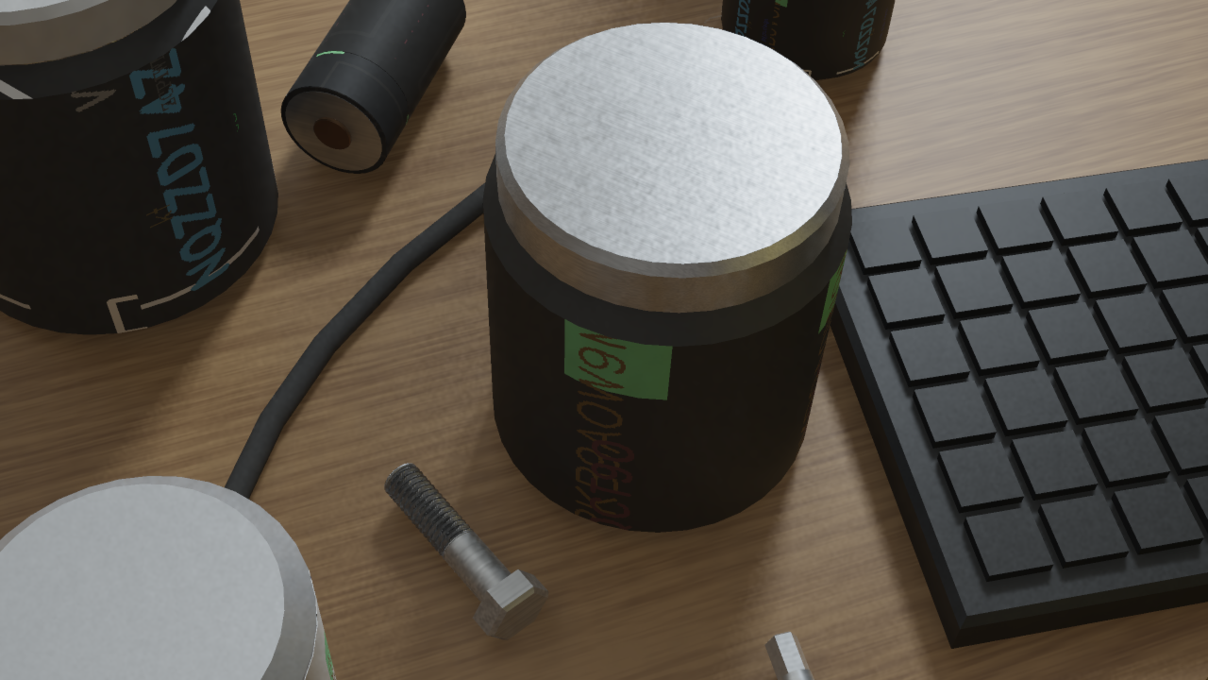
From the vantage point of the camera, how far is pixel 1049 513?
1.229ft

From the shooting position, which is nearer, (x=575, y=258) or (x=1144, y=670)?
(x=575, y=258)

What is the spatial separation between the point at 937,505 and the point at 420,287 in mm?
152

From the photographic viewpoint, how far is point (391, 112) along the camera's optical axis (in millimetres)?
443

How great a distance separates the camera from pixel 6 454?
397 millimetres

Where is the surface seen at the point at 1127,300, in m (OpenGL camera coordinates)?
(0.139, 0.010, -0.415)

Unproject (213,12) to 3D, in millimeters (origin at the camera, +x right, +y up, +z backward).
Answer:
(-91, 77, -368)

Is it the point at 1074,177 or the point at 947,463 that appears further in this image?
the point at 1074,177

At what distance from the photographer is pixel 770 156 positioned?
328mm

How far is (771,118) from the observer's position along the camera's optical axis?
0.335 m

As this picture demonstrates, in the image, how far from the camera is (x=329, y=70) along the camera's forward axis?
438mm

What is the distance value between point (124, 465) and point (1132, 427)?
0.253 m

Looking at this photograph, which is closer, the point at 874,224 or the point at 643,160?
the point at 643,160

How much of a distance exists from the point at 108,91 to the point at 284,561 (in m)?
0.164

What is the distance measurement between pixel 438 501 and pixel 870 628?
0.354ft

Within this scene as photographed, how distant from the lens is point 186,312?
0.418m

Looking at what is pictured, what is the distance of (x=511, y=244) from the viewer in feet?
1.096
